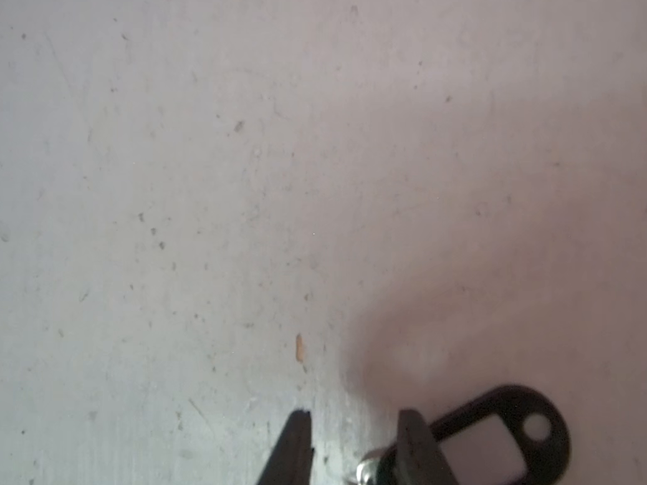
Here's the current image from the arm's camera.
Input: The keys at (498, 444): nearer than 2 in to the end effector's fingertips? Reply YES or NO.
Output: YES.
